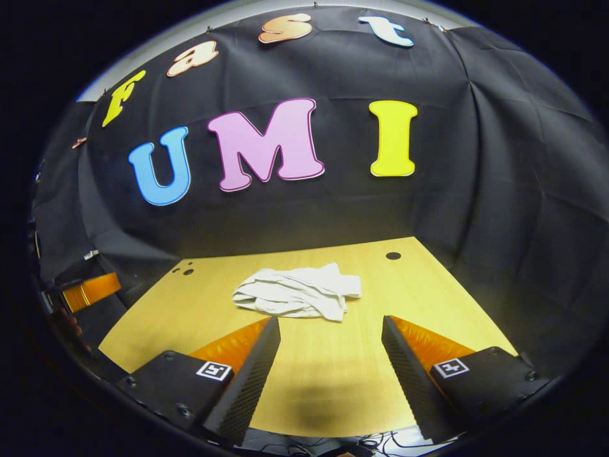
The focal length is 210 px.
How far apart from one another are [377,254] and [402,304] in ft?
0.926

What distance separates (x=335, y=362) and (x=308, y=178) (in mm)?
590

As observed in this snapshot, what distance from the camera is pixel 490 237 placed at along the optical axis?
0.513 m

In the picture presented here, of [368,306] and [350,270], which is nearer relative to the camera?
[368,306]

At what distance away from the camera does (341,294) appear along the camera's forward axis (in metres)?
0.485

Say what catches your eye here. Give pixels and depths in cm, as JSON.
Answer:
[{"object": "trousers", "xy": [297, 292], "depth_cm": 50.8}, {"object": "table", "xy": [327, 374], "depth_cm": 28.9}]

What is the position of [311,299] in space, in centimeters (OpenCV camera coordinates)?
(1.4, 20.4, 48.8)

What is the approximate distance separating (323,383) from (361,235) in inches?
23.96

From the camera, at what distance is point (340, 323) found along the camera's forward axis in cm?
42.4

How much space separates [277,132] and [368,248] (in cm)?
56.8

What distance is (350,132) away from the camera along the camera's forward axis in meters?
0.552

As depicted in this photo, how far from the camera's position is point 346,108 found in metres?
0.505

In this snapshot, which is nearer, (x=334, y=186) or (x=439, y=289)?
(x=439, y=289)

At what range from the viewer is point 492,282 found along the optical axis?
504 mm

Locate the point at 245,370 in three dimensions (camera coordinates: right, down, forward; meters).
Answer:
(-0.032, 0.079, 0.074)

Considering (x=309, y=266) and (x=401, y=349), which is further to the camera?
(x=309, y=266)

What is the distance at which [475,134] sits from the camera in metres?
0.469

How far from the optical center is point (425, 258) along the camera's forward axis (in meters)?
0.597
